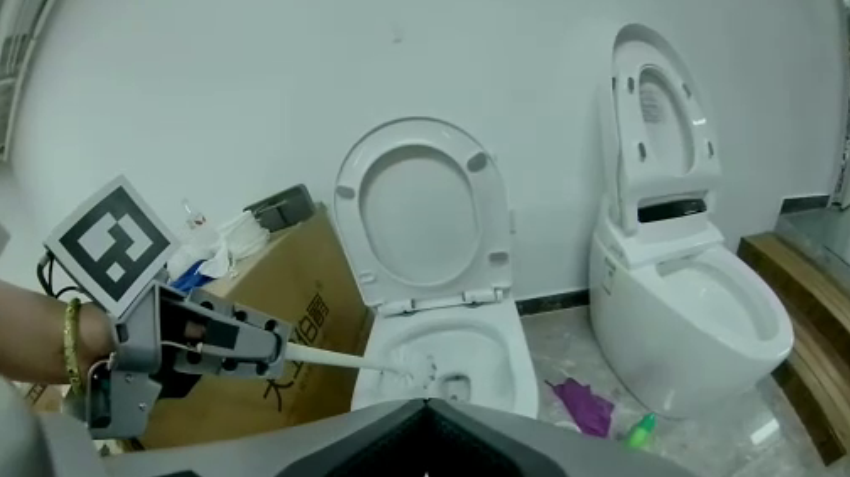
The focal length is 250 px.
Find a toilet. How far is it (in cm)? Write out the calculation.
Location: (422, 216)
Opposite edges: (356, 279), (509, 263)
Apparent size = √((509 - 356)² + (279 - 263)²) = 154 px
Physical size ≈ 34.9 cm
Depth = focal length · physical size / apparent size = 250 · 34.9 / 154 = 56.7 cm
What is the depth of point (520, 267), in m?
0.92
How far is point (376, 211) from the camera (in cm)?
52.3
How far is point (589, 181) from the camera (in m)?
0.72
